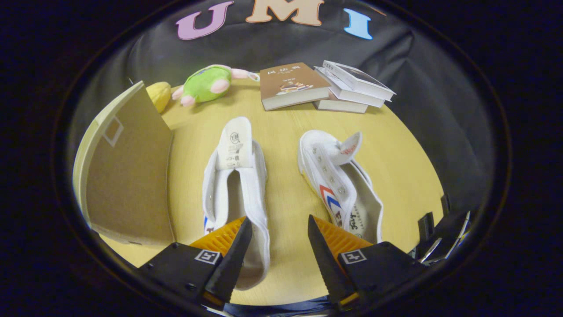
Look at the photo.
### Which is farther away in this picture, the spot at pixel (174, 234) or the plush toy at (204, 83)?
[1] the spot at pixel (174, 234) [2] the plush toy at (204, 83)
[2] the plush toy at (204, 83)

### Verify: the spot at pixel (408, 148) has smaller depth from the camera than the table at (286, 193).
[1] No [2] Yes
[1] No

### If I'm looking through this camera, how far away is the spot at pixel (164, 155)?
[1] 207 mm [2] 100 mm [3] 144 mm [4] 297 mm
[1] 207 mm

